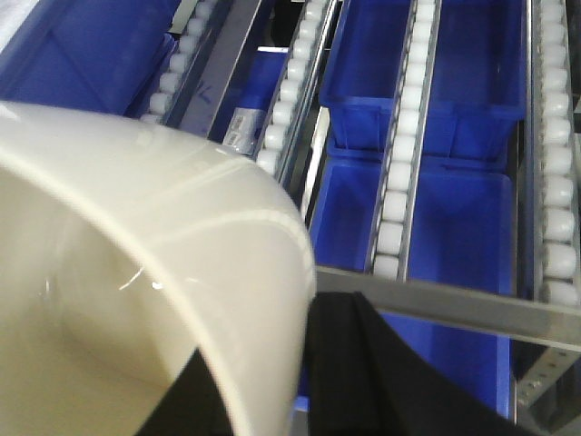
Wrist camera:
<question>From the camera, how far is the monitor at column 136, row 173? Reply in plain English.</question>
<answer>I'd need a view that shows the monitor, and this one doesn't.</answer>
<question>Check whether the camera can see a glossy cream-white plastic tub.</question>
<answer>yes</answer>
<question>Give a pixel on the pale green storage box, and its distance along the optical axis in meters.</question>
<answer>I'd need a view that shows the pale green storage box, and this one doesn't.</answer>
